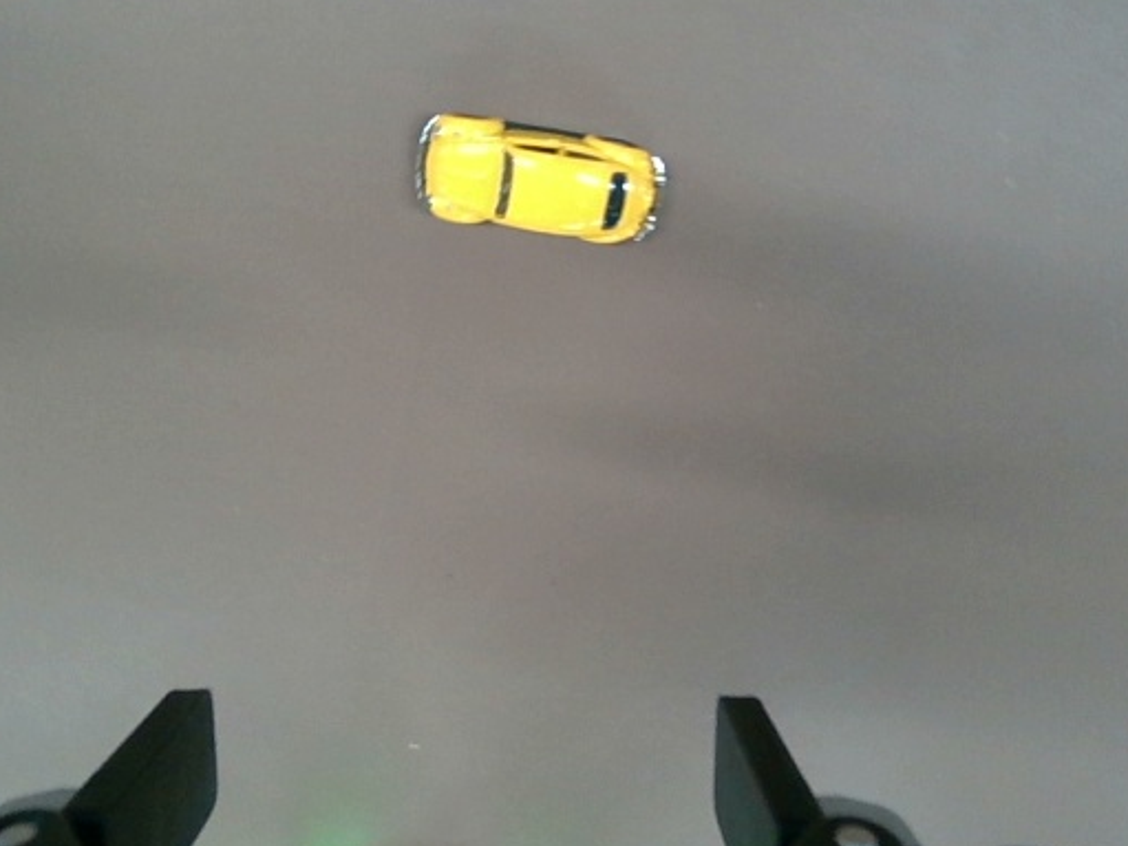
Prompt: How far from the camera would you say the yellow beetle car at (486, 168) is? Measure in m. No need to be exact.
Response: 0.38 metres.

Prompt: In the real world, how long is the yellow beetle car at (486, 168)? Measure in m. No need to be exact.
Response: 0.11 metres.

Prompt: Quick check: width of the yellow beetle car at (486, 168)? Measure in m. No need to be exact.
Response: 0.05 metres.

